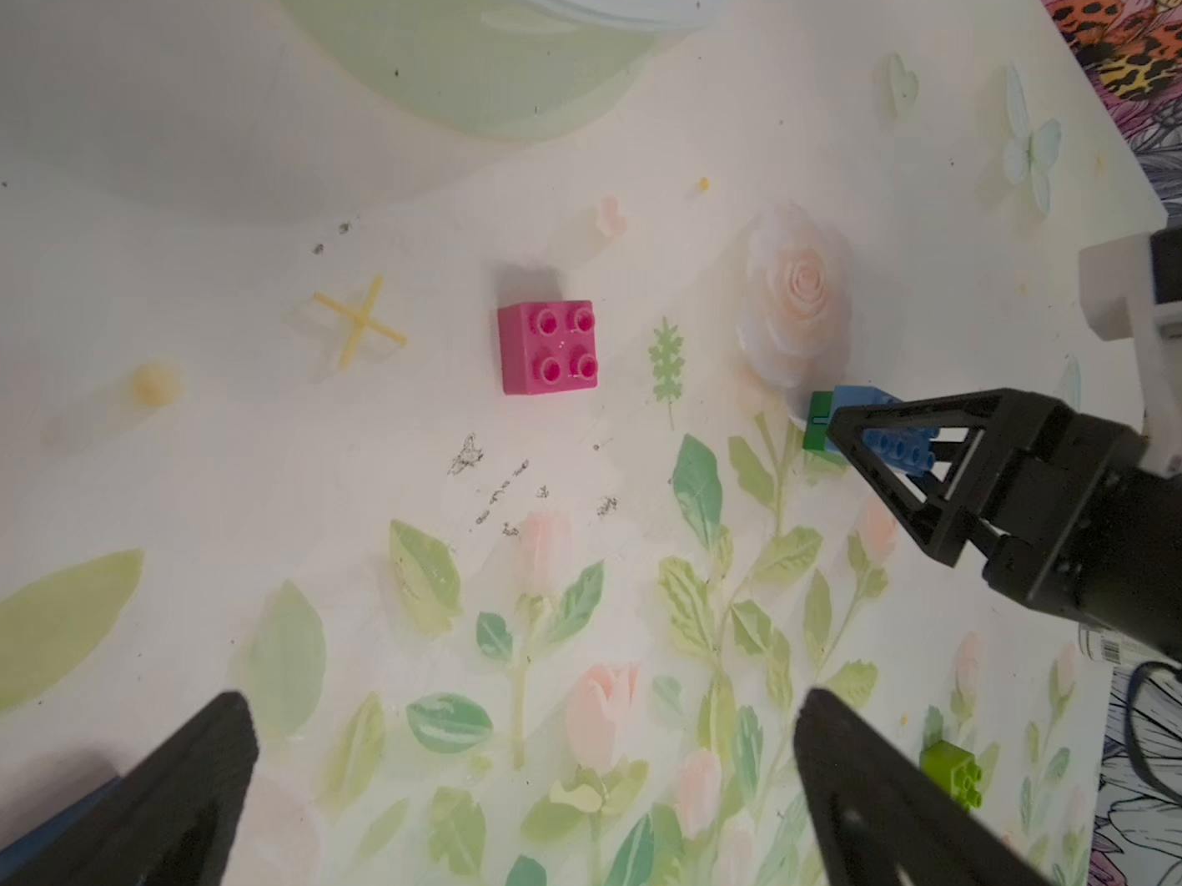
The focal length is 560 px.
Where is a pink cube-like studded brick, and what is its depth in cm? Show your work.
Location: (544, 331)
Edge pixels: (501, 351), (595, 343)
Size in the image = √((595 − 501)² + (351 − 343)²) = 94 px
Actual size ≈ 3.6 cm
Distance = focal length × actual size / size in the image = 560 × 3.6 / 94 = 21.4 cm
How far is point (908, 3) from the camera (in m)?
0.36
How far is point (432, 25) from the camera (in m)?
0.20
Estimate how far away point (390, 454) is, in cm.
19.6
